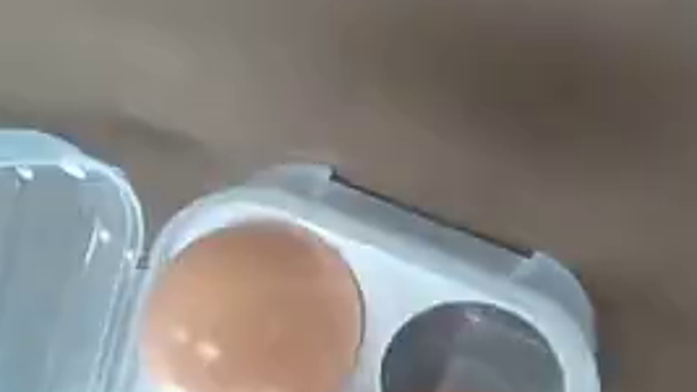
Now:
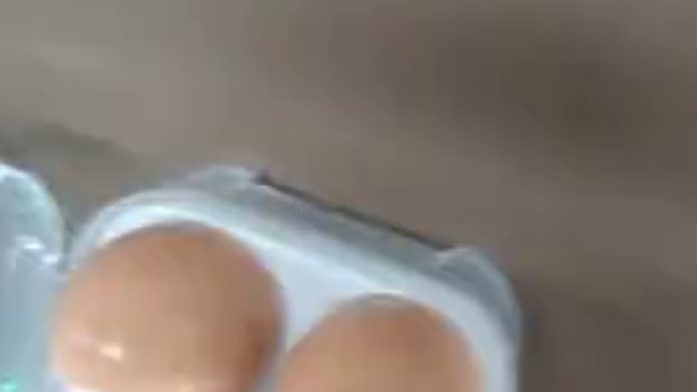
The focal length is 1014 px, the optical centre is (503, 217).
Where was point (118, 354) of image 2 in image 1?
[211, 353]
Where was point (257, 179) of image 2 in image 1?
[334, 177]
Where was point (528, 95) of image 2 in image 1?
[614, 101]
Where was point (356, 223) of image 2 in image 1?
[433, 225]
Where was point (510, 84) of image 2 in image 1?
[596, 90]
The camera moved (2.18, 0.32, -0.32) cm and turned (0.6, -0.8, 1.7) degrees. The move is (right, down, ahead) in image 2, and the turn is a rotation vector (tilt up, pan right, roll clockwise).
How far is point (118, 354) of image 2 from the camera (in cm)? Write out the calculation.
Match in image 1: (211, 353)
Lens distortion: small
Without the rotation = (211, 353) rotated by (-0.6, 0.8, -1.7) degrees = (230, 372)
Shift in x = 230 − 118 = 112 px
Pixels from centre = 230 − 503 = -273 px
Depth = (focal length × move right − pixels from centre × move ahead) / shift = (1014 × 2.18 − (-273) × (-0.32)) / 112 = (2210.52 − 87.36) / 112 = 2123.16 / 112 = 19.0 cm
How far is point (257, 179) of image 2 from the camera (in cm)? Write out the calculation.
Match in image 1: (334, 177)
Lens distortion: small
Without the rotation = (334, 177) rotated by (-0.6, 0.8, -1.7) degrees = (348, 193)
Shift in x = 348 − 257 = 91 px
Pixels from centre = 348 − 503 = -155 px
Depth = (focal length × move right − pixels from centre × move ahead) / shift = (1014 × 2.18 − (-155) × (-0.32)) / 91 = (2210.52 − 49.6) / 91 = 2160.92 / 91 = 23.7 cm
